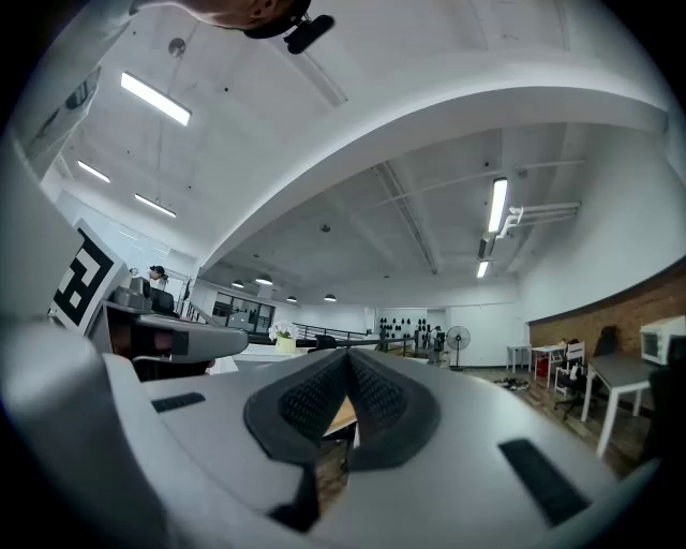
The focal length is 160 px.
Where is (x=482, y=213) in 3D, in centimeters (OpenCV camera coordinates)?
(249.3, -103.1, 238.3)

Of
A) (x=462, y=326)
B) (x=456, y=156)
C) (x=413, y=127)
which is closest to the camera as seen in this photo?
(x=413, y=127)

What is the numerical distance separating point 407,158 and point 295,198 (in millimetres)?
1641

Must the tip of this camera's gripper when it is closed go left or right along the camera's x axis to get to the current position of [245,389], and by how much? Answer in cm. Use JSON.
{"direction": "left", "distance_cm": 3.3}

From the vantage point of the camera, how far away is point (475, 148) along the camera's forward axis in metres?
1.405

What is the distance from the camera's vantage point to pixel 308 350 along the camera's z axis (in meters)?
1.436

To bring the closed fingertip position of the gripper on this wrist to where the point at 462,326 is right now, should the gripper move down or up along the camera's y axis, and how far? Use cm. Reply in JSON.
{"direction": "down", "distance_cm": 169.6}

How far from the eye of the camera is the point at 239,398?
44mm

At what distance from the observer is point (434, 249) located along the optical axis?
3.756 m

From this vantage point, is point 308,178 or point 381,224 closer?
point 308,178

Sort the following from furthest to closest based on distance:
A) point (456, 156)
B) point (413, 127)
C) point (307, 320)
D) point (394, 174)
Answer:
point (307, 320)
point (394, 174)
point (456, 156)
point (413, 127)

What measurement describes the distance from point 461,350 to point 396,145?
5575mm

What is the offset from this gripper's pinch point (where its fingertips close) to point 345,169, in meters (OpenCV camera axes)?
(-0.002, -0.693, 0.836)

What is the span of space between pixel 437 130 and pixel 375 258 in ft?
12.420

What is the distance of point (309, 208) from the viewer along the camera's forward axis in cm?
279.1

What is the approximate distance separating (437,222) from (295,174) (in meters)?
2.820

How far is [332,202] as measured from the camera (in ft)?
8.673

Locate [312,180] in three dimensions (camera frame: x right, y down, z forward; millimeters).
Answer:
(-245, -632, 1051)

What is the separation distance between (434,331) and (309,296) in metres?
4.568

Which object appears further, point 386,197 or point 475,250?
point 475,250

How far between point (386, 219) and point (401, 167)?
1.092 metres

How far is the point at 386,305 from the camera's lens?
5285mm

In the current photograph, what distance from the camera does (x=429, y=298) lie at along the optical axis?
16.050ft

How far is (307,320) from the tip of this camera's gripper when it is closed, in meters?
5.955

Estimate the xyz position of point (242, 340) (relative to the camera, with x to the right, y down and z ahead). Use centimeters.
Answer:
(-10.6, 7.2, 14.1)

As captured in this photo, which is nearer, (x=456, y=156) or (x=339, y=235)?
(x=456, y=156)

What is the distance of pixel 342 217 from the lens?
2951 millimetres
